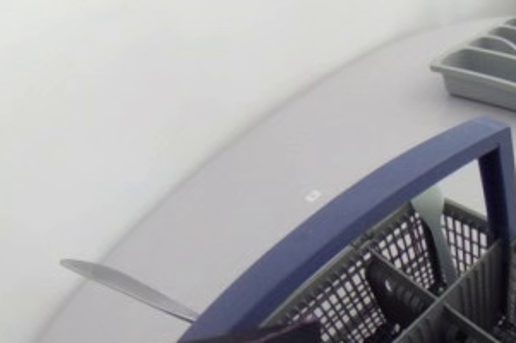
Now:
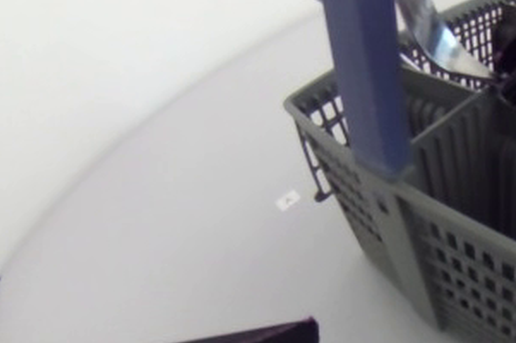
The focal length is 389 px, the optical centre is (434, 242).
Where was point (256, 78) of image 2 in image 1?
[191, 222]
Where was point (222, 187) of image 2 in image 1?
out of view
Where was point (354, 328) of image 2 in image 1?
out of view
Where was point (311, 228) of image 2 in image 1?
out of view
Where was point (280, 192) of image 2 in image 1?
out of view
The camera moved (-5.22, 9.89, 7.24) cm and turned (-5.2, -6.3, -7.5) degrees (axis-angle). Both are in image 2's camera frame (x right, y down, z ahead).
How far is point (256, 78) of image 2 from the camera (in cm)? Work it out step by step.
In image 1: (191, 222)
Lens distortion: too large to triangulate
Estimated depth: about 43.8 cm
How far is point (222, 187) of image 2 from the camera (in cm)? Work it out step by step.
In image 1: out of view, so can't triangulate
Estimated depth: about 31.3 cm
